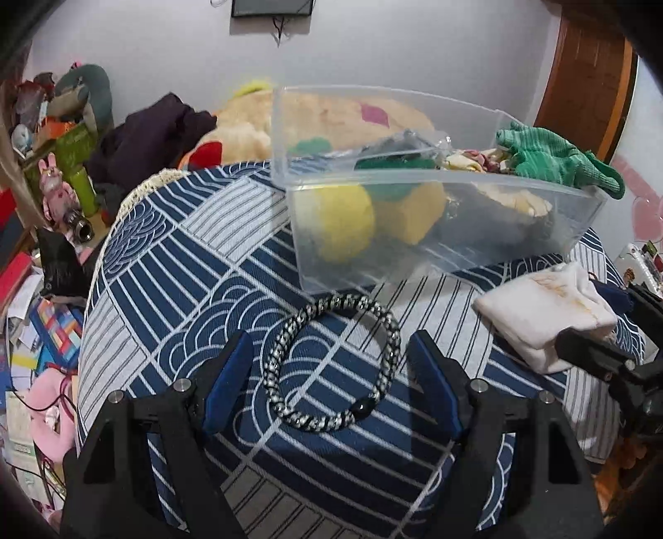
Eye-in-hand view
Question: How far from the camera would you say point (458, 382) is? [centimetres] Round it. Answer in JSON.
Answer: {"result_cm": 7}

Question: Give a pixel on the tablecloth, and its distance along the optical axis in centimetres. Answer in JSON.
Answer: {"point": [187, 290], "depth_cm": 13}

